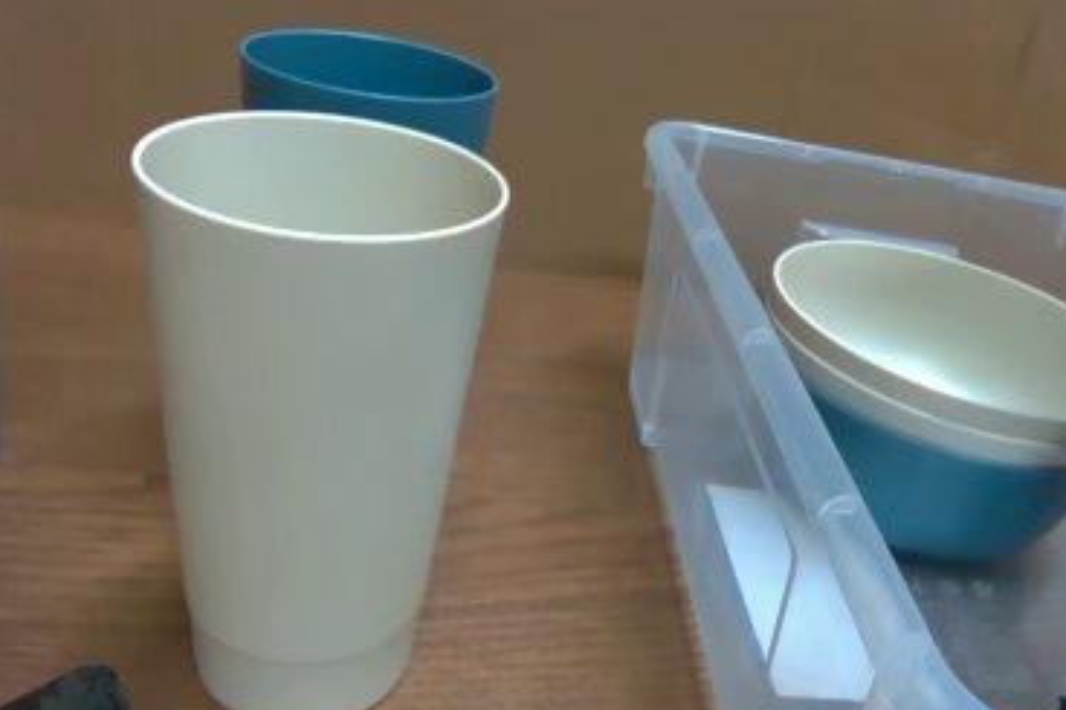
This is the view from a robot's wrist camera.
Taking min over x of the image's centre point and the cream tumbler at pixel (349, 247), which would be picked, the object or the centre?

The object

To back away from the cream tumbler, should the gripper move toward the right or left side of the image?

Right

